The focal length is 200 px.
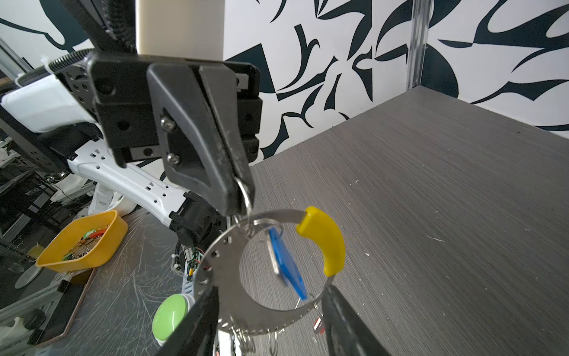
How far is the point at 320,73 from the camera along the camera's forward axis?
65.8 centimetres

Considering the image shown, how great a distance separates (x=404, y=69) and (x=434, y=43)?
10.1 centimetres

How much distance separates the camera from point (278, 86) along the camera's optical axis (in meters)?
0.641

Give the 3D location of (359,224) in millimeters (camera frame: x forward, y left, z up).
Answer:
(432, -153, -91)

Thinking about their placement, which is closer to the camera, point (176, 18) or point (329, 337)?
point (329, 337)

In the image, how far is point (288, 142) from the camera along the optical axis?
0.768 meters

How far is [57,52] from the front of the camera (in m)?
0.441

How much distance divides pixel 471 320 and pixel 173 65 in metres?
0.433

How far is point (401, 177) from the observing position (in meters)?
0.482

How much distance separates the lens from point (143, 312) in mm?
425

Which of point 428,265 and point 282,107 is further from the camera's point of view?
point 282,107

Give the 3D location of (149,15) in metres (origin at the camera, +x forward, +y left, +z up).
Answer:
(0.102, 0.071, 0.080)

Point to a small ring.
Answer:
[243,189]

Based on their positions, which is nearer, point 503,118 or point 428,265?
point 428,265

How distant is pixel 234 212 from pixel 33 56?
714 mm

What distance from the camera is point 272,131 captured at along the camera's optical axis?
2.374ft

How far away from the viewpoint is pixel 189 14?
110 mm

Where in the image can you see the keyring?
(214, 262)

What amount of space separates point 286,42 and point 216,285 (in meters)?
0.634
